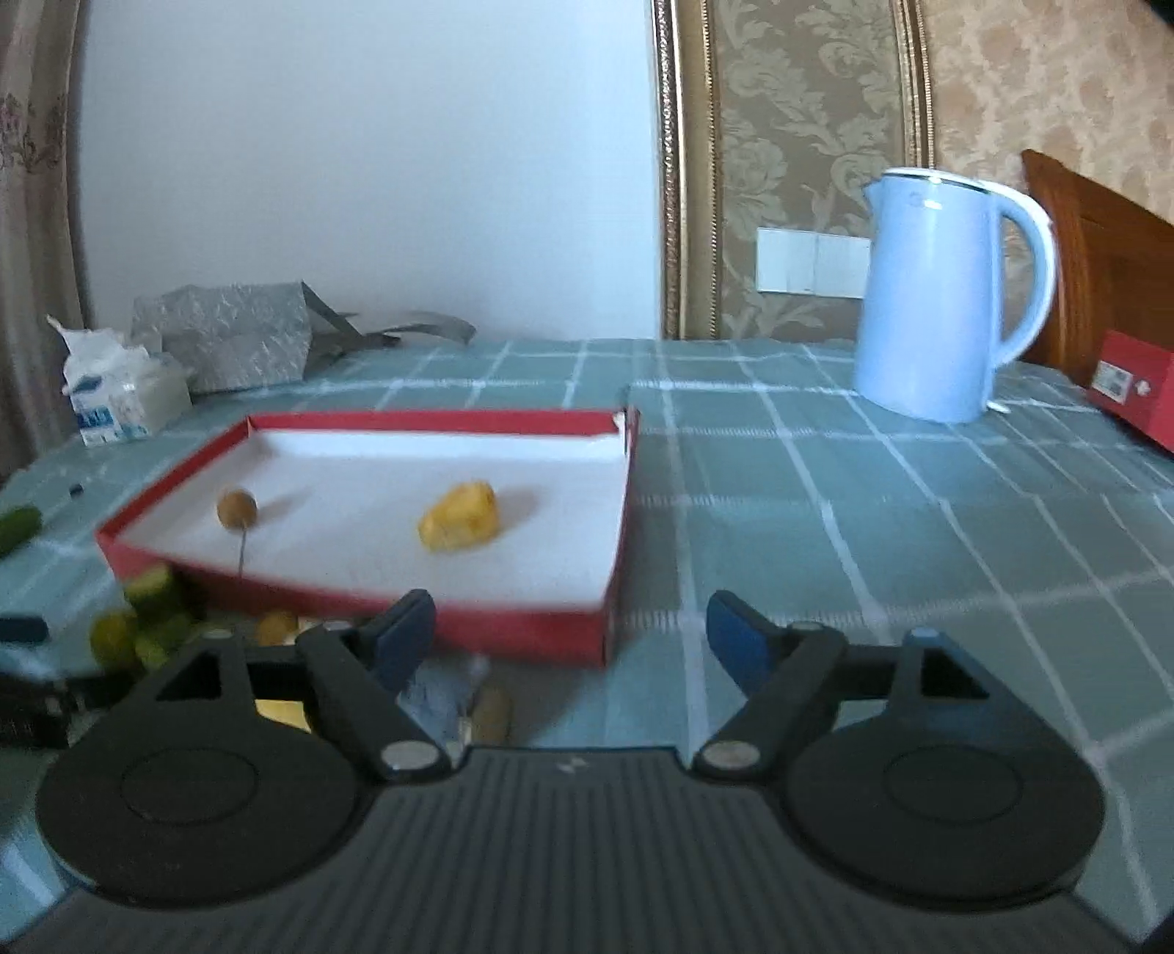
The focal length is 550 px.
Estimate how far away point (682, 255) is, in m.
0.670
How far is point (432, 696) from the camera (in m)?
0.164
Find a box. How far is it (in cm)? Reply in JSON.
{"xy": [344, 488], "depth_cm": 34.8}
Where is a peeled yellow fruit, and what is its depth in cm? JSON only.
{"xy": [462, 518], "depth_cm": 27.9}
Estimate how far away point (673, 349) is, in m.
0.626
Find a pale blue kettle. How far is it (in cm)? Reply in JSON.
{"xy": [931, 346], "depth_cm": 40.7}
